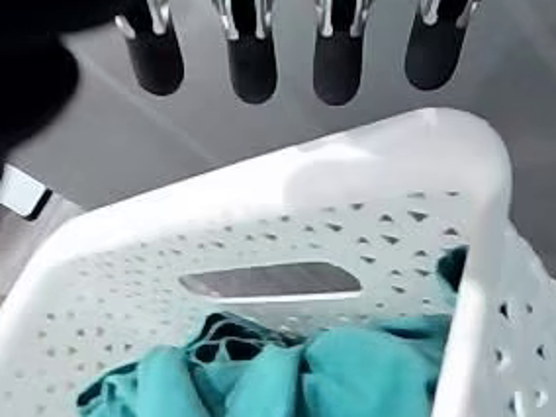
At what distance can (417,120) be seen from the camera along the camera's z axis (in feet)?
0.625

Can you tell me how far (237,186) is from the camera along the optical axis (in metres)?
0.240

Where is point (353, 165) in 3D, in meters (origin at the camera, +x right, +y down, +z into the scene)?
(0.025, -0.014, 0.201)

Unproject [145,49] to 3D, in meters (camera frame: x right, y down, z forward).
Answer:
(-0.038, -0.046, 0.185)

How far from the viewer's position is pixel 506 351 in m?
0.155

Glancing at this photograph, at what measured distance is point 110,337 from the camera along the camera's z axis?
36.1 cm

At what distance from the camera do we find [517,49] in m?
0.217

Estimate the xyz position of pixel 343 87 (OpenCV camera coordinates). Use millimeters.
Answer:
(20, -36, 180)

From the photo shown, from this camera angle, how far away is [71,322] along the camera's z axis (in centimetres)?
34.7

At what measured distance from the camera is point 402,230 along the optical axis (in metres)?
0.206

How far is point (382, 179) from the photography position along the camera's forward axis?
0.194 m

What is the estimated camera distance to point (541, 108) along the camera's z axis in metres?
0.234

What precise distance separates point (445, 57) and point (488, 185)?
3.9 cm
